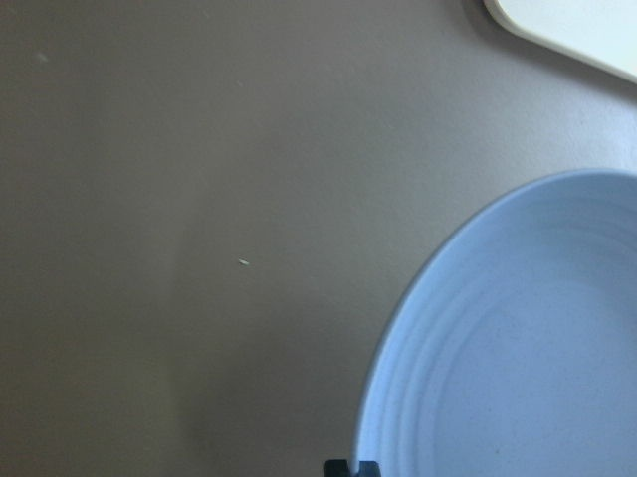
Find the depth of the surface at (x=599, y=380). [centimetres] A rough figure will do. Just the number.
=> 20
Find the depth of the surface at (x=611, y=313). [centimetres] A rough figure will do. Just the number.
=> 20
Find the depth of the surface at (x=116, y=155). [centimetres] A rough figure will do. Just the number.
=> 20
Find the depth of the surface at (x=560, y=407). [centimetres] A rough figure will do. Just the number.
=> 19
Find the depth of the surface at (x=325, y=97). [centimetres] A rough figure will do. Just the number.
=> 24
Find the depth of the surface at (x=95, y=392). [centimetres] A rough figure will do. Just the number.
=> 19
